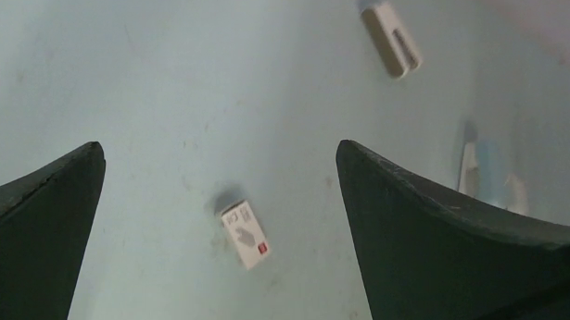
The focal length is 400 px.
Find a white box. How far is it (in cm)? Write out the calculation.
Pixel: (238, 216)
Opposite edges: (232, 206), (259, 261)
Span in the image = sqrt((259 - 232)^2 + (261 - 206)^2) = 61 px
True span: about 5.8 cm
Distance from the camera = focal length * true span / span in the image = 400 * 5.8 / 61 = 38.0 cm
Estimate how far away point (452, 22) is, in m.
0.64
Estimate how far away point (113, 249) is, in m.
0.33
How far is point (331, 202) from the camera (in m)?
0.44
